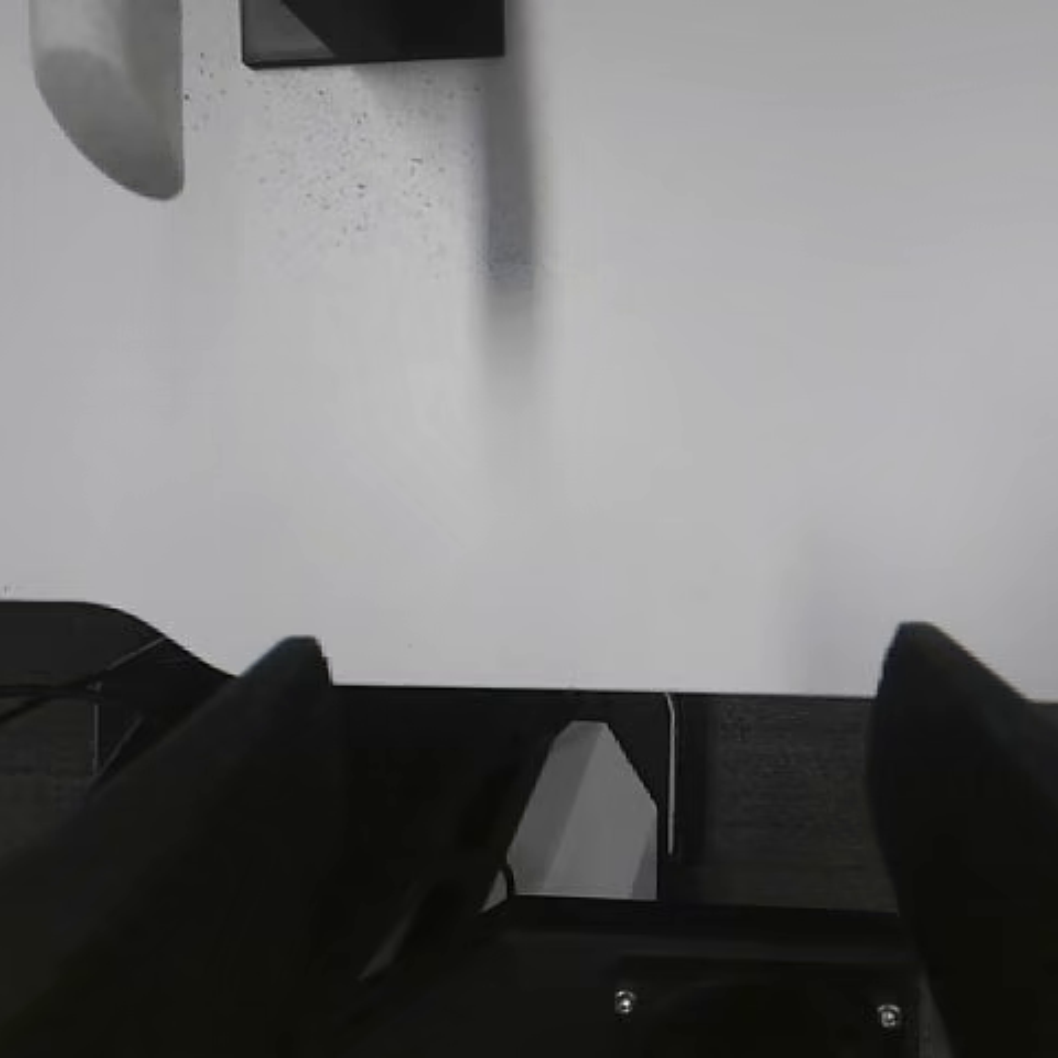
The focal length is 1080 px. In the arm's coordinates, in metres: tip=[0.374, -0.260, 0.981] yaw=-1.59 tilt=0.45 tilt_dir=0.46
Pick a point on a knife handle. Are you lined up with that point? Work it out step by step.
Knife handle: at (109, 89)
Spot straight below the gripper: (742, 556)
Offset right in the image ~ -0.089 m
Offset up in the image ~ 0.087 m
Image right, in the arm's axes = (cos(yaw), sin(yaw)) = (cos(-1.59), sin(-1.59)) = (-0.019, -1.000)
Image up, in the arm's axes = (-sin(yaw), cos(yaw)) = (1.000, -0.019)
Move = offset right * image right + offset up * image up = -0.089 * (-0.019, -1.000) + 0.087 * (1.000, -0.019) = (0.089, 0.087) m
New position = tip + move = (0.374, -0.260) + (0.089, 0.087) = (0.463, -0.173) m
Distance to move = sqrt(0.089**2 + 0.087**2) = 0.124 m
Lined up (within 0.02 m)? 0.124 >= 0.02, so no
